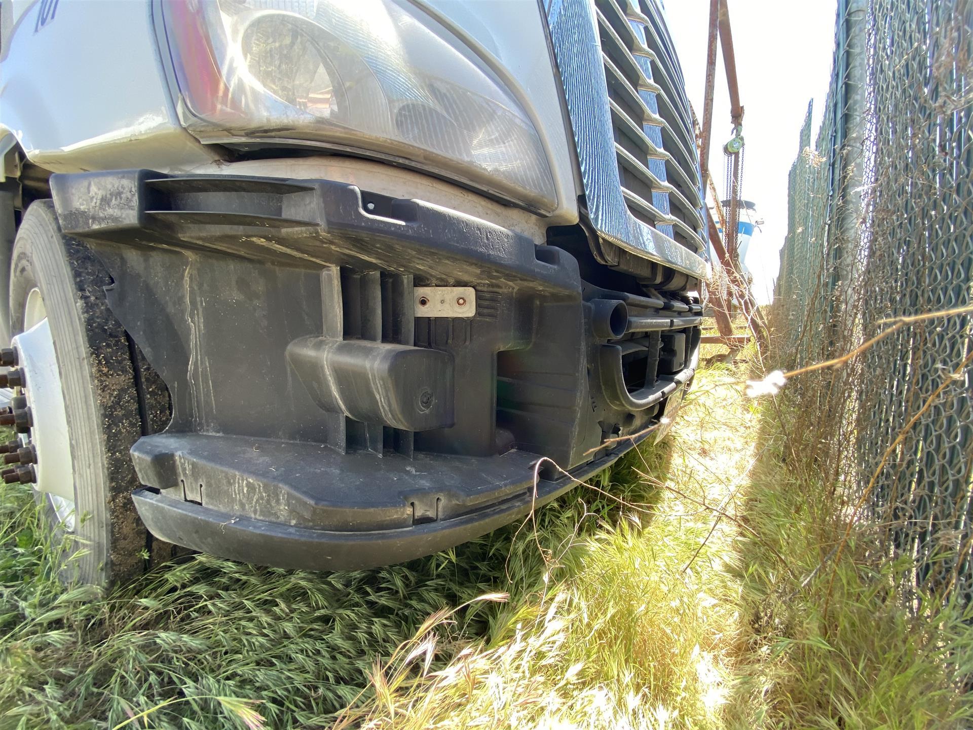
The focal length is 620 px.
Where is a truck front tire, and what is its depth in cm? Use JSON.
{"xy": [88, 396], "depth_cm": 142.6}
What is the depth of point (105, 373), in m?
1.428
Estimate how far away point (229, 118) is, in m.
1.082
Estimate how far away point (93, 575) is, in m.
1.512
